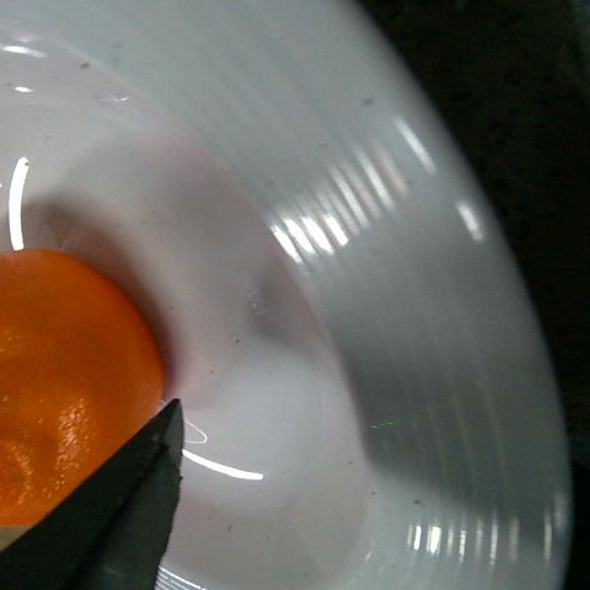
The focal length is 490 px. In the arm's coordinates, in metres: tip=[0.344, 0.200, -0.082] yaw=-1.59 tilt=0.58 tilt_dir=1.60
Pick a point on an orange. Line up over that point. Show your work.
Orange: at (26, 365)
Spot straight below the gripper: (345, 381)
Gap right in the picture ≈ -0.059 m
Gap up in the picture ≈ 0.002 m
Picture right, in the arm's axes = (cos(yaw), sin(yaw)) = (cos(-1.59), sin(-1.59)) = (-0.019, -1.000)
Picture up, in the arm's axes = (-sin(yaw), cos(yaw)) = (1.000, -0.019)
Move = gap right · picture right + gap up · picture up = -0.059 · (-0.019, -1.000) + 0.002 · (1.000, -0.019) = (0.003, 0.059) m
Target = tip + move = (0.344, 0.200) + (0.003, 0.059) = (0.347, 0.259) m
Distance to move = √(0.003² + 0.059²) = 0.059 m
Lined up before the move (within 0.02 m)? 0.059 ≥ 0.02, so no
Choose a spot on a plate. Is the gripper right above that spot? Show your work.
Plate: at (241, 159)
Spot straight below the gripper: (345, 381)
Gap right in the picture ≈ -0.005 m
Gap up in the picture ≈ 0.054 m
Picture right, in the arm's axes = (cos(yaw), sin(yaw)) = (cos(-1.59), sin(-1.59)) = (-0.019, -1.000)
Picture up, in the arm's axes = (-sin(yaw), cos(yaw)) = (1.000, -0.019)
Move = gap right · picture right + gap up · picture up = -0.005 · (-0.019, -1.000) + 0.054 · (1.000, -0.019) = (0.054, 0.004) m
Target = tip + move = (0.344, 0.200) + (0.054, 0.004) = (0.398, 0.204) m
Distance to move = √(0.054² + 0.004²) = 0.054 m
Lined up (within 0.02 m)? 0.054 ≥ 0.02, so no
